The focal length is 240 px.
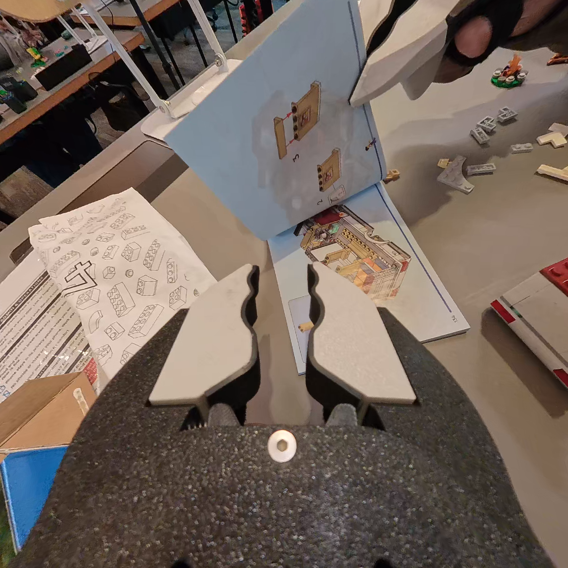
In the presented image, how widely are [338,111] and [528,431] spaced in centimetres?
23.7

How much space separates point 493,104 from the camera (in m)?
0.267

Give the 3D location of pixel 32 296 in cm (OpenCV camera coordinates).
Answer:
(-29.3, 1.5, 27.8)

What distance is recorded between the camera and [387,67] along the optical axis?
14.4 centimetres

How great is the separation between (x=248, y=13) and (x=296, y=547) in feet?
9.365

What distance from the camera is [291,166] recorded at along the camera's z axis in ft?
0.608

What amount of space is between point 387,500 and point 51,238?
339mm

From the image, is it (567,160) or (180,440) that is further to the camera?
(567,160)

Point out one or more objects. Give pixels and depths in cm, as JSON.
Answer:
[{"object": "lifted page", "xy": [261, 138], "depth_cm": 16.3}, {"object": "blue cardboard box", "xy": [40, 408], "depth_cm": 20.8}, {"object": "instruction booklet", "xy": [430, 307], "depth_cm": 18.3}]

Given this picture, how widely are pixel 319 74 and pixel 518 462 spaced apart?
258 millimetres

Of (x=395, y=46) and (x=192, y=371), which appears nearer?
(x=192, y=371)

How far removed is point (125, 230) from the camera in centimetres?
23.2

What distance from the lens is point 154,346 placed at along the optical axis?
0.254ft

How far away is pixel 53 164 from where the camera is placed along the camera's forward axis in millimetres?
1416

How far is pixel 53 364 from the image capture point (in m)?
0.233

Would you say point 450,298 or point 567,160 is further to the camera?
point 567,160

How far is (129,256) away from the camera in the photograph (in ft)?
0.704

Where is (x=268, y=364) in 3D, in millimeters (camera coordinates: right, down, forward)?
(-12, 64, 192)
